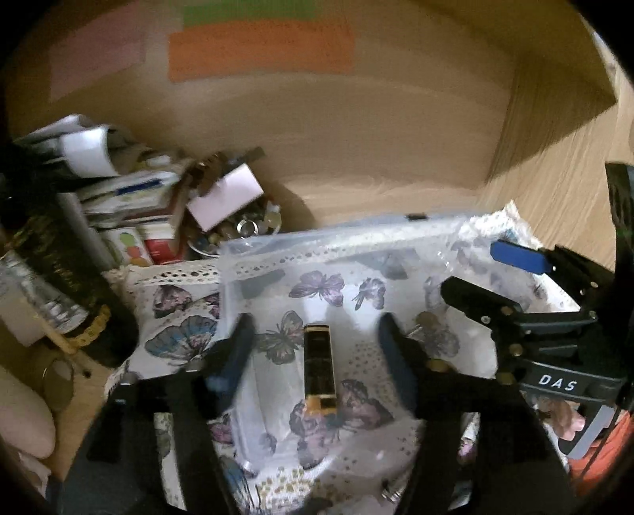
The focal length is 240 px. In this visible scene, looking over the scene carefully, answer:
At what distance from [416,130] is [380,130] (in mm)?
59

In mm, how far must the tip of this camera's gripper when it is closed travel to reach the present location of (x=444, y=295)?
79

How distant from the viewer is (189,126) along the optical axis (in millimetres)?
211

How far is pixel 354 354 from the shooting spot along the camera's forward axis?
0.195m

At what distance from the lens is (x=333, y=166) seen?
0.982ft

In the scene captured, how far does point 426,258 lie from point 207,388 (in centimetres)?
28.7

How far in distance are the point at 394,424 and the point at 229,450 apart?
12.6 cm

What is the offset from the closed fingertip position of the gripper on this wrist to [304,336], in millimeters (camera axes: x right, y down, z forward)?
(-11, 32, 65)

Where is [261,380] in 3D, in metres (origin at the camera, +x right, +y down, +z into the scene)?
(-0.044, 0.098, 0.171)

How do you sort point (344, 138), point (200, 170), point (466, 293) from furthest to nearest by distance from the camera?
point (344, 138) → point (200, 170) → point (466, 293)

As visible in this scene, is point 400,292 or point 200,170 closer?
point 200,170

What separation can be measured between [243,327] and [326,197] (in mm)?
254

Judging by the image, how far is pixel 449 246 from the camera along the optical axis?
0.310 m

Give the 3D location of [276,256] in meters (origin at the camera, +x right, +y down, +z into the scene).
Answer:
(-0.040, 0.000, 0.237)

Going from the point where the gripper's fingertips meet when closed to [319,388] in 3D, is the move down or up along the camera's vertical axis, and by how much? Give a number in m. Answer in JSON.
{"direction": "down", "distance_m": 0.062}

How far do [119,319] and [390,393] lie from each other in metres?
0.246

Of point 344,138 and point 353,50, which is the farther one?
point 344,138

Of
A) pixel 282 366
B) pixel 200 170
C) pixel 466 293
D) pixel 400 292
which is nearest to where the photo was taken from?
pixel 466 293

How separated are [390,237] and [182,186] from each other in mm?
248

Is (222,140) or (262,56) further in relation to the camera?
(222,140)

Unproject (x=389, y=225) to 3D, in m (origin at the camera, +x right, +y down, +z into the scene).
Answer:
(0.095, -0.041, 0.309)

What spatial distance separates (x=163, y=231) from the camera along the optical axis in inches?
7.02

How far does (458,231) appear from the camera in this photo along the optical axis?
1.085ft

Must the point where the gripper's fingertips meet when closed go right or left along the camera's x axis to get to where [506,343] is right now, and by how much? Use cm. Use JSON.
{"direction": "right", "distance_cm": 8.6}

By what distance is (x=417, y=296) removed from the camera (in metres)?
0.245

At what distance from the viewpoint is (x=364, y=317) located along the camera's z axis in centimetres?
22.4

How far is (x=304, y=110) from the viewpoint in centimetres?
23.9
